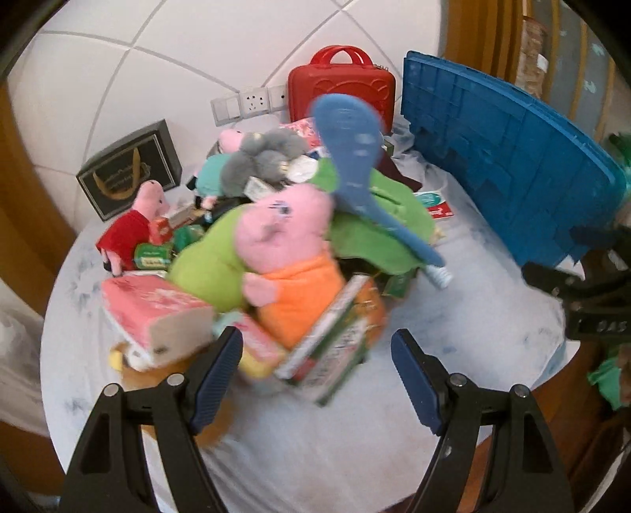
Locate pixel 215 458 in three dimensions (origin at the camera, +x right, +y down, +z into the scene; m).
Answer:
(-0.122, 0.234, 0.209)

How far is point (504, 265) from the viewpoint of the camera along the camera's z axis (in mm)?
362

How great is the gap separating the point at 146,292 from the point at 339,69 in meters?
0.63

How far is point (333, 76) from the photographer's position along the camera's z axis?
1.513 ft

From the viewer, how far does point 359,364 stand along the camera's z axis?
0.29 meters

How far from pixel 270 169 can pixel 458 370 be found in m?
0.39

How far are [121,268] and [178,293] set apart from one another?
0.821ft

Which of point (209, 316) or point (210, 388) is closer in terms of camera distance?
point (210, 388)

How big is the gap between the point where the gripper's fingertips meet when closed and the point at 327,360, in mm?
122

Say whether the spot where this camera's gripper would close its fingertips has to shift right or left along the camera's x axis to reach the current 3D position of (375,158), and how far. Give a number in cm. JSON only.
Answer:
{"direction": "right", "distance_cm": 4.6}

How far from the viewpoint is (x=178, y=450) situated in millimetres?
43

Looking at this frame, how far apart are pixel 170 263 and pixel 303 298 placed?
0.825 ft

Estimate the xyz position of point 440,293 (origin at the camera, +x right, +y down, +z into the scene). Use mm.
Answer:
(194, 41, 340)

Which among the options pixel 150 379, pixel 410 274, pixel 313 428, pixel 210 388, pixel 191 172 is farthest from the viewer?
pixel 191 172

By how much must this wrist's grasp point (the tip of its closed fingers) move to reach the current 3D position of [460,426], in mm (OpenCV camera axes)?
(43, 12, -81)

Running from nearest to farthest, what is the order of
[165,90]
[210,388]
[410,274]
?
[210,388], [410,274], [165,90]

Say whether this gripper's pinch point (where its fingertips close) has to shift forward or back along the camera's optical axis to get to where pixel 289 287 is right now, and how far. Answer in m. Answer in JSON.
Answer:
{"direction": "forward", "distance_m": 0.110}

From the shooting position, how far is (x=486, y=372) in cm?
25.8

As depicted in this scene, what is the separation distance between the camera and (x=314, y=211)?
9.22 inches

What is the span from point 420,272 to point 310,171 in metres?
0.23

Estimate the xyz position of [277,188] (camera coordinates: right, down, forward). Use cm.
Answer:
(-5.4, -11.4, 33.5)

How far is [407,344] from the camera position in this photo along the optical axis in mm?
97

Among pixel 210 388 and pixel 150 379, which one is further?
pixel 150 379

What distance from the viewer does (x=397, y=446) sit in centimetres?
21.8

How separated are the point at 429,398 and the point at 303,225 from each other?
19.3 centimetres

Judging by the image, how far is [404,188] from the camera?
36.8 cm

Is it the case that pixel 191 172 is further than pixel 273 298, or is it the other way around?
pixel 191 172
